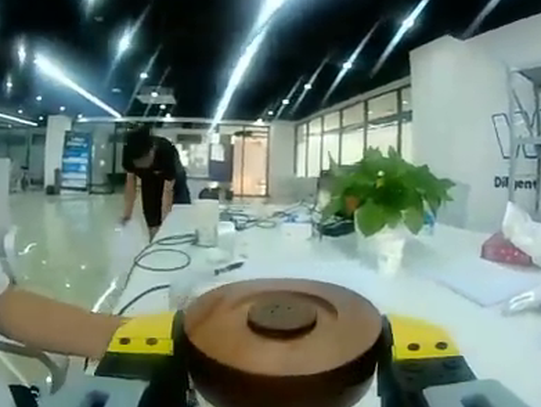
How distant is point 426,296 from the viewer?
1.585 ft

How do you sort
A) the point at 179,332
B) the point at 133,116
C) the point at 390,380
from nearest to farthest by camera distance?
1. the point at 390,380
2. the point at 179,332
3. the point at 133,116

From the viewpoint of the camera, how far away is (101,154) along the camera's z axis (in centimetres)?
555.4

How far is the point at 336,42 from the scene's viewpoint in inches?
140.80

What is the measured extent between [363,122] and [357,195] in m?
4.741

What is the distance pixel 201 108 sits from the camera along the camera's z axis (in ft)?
19.540

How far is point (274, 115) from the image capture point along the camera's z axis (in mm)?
5721

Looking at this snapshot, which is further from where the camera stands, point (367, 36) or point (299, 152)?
point (299, 152)

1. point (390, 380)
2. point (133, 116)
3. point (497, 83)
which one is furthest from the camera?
point (133, 116)

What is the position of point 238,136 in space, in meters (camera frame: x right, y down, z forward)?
(-0.641, -1.324, 5.736)

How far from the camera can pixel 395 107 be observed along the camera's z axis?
14.166 feet

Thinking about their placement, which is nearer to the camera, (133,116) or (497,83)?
(497,83)

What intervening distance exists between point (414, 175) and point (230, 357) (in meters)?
0.716

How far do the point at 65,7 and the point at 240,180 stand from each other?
14.335ft

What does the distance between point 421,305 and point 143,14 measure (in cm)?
387.0

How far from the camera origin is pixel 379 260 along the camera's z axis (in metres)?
0.638

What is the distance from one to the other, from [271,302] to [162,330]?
4.2cm

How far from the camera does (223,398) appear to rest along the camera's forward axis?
3.10 inches

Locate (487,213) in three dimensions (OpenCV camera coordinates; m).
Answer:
(2.147, 0.159, 2.363)

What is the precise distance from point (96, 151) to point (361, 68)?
553.8cm

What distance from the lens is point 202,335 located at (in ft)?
0.292

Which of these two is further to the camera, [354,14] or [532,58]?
[354,14]

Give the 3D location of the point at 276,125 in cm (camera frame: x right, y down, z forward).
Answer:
(10.4, -157.7, 582.1)
